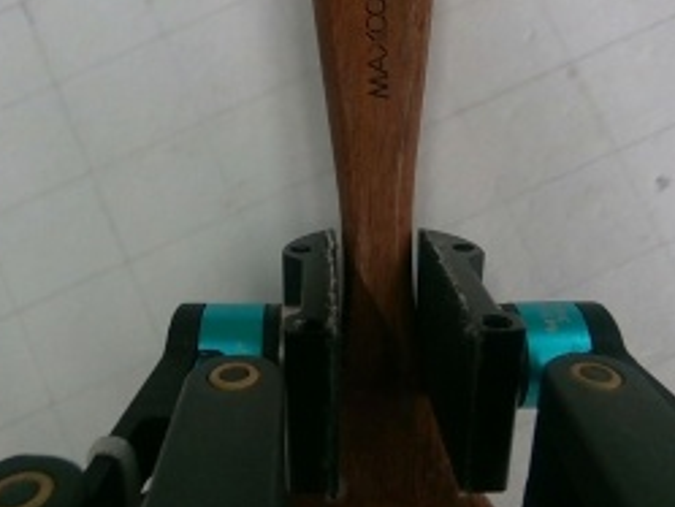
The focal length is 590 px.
Which one is closer to the lens, pixel (166, 239) or the wooden spoon near (375, 112), in this image? the wooden spoon near (375, 112)
Find the distance between pixel (529, 47) and the camera. approx. 11.6 cm
Roughly how far is the wooden spoon near (375, 112) from pixel (673, 61) in the actual scene? approx. 6.6 cm
From this vantage point, how far off is pixel (302, 223)? approx. 11.3 cm
distance from camera to pixel (657, 215)? approx. 11.3 cm
If I'm looking through this camera, how far away is pixel (199, 250)? approx. 11.3 cm
I'd like the distance from the camera to pixel (79, 204). approx. 11.4 cm
